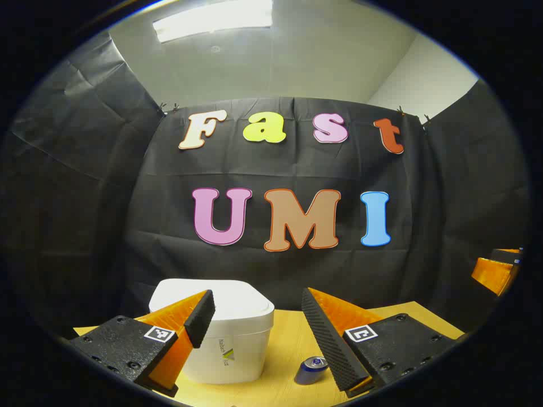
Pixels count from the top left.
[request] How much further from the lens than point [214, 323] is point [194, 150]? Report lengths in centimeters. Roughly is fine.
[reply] 66
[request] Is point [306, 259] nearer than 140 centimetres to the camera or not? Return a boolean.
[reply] True
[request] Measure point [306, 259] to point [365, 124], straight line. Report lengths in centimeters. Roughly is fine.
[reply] 86
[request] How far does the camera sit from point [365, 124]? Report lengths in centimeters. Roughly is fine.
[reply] 81
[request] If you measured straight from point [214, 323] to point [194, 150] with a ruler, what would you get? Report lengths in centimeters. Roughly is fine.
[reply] 90
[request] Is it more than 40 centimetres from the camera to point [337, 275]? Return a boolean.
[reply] True
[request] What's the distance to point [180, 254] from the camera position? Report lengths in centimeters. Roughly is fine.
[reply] 76
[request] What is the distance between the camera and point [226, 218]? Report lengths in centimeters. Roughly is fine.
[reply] 77
